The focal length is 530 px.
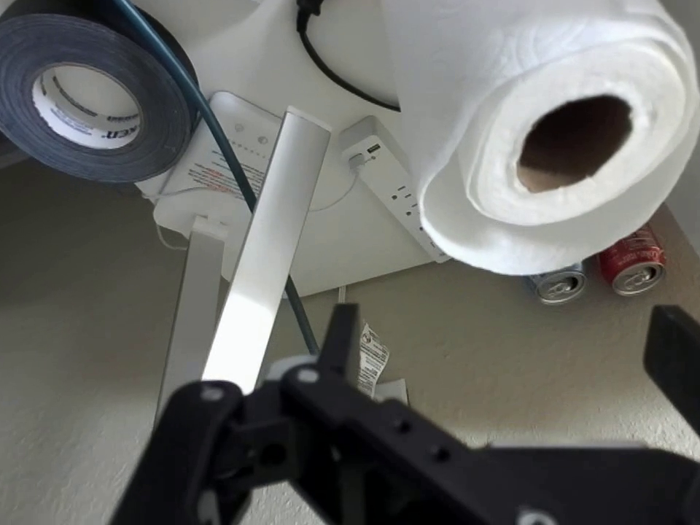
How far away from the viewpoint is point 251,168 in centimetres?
53.3

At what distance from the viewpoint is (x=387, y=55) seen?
46.5 cm

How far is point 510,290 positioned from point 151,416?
0.468m

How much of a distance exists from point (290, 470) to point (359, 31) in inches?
16.17

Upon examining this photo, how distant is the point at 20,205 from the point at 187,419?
3.988 ft

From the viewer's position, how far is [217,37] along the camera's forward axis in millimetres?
458

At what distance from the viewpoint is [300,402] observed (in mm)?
108

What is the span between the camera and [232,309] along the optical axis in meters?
0.345

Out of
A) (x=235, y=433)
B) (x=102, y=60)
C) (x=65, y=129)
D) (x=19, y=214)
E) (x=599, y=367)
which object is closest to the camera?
(x=235, y=433)

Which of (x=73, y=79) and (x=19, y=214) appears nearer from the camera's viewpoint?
(x=73, y=79)

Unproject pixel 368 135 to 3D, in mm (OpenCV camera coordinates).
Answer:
(18, -118, 495)

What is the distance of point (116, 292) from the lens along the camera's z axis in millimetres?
862

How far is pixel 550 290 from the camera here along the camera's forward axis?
0.525m

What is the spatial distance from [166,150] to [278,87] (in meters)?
0.112

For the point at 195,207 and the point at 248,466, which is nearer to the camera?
the point at 248,466

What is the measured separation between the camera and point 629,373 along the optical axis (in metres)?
0.497

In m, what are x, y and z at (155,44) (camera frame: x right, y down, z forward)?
(-0.137, -0.155, 0.396)

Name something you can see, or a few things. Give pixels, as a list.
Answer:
- roll (454, 81)
